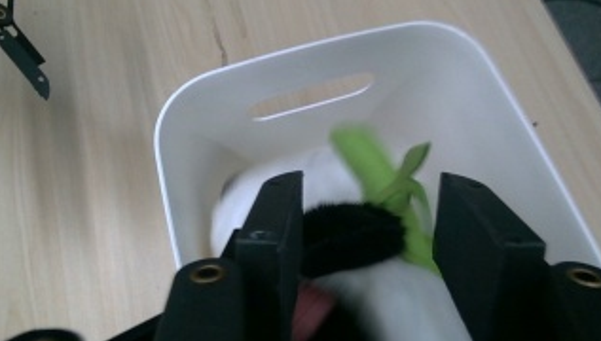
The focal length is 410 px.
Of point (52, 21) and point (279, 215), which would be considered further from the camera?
point (52, 21)

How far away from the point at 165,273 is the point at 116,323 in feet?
0.155

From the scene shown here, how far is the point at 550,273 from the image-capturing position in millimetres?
65

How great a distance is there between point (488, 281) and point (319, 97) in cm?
31.6

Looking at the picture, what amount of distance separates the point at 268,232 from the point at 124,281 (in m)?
0.284

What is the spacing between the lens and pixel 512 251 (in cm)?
6.7

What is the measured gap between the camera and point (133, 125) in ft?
1.188

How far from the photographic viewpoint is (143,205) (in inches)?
13.35

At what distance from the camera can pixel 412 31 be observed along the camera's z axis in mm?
229

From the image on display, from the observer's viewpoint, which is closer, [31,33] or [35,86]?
[35,86]

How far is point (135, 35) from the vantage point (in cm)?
39.3

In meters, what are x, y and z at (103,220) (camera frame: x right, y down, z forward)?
(-0.154, 0.040, 0.334)

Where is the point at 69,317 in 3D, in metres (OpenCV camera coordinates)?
(-0.167, 0.107, 0.310)

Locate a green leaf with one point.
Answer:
(383,169)

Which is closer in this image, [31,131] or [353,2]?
[31,131]

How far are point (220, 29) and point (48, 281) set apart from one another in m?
0.256

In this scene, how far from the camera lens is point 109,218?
0.335m

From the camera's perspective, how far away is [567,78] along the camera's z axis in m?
0.394
